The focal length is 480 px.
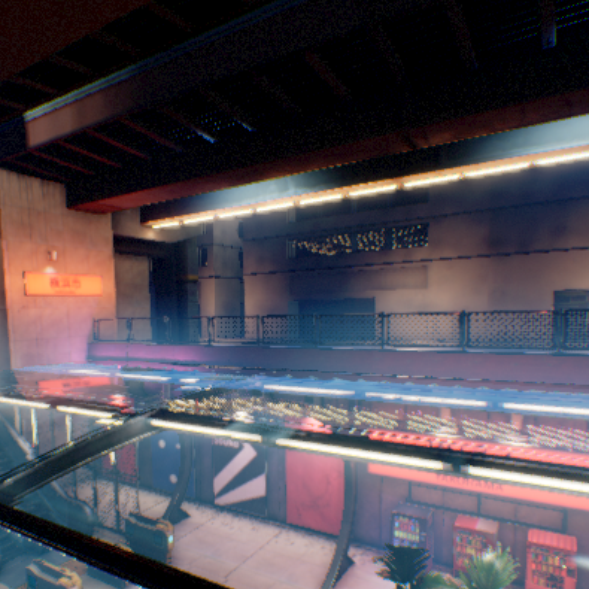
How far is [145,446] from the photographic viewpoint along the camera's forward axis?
21602mm

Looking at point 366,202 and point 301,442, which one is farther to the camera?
point 366,202

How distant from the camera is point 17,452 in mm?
18743

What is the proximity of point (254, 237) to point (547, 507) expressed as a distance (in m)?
32.8

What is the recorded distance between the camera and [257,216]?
43.1 m

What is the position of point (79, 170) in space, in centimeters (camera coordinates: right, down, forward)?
(-985, -559, 2143)

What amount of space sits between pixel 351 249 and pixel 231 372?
26.2 metres

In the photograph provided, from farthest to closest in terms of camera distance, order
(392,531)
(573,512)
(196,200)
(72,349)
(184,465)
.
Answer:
(196,200)
(72,349)
(184,465)
(392,531)
(573,512)

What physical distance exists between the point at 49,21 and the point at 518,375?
14.5 m

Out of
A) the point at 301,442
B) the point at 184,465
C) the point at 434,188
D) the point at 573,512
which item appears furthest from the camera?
the point at 434,188

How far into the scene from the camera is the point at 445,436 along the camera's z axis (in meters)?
15.5

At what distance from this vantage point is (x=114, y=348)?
2257 centimetres

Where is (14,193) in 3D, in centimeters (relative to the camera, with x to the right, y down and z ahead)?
(-1259, -454, 2050)

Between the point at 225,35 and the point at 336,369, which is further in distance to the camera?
the point at 336,369

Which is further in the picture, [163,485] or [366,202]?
[366,202]

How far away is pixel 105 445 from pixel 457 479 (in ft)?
40.2

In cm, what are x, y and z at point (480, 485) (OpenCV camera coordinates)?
(560, 590, 1496)

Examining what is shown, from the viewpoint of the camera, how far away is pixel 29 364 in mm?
20375

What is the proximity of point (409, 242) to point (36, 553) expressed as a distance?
3201cm

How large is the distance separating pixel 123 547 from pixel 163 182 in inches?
721

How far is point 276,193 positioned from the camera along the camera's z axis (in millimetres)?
24008

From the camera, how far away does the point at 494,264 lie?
114 ft

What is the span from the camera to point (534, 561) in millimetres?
14093
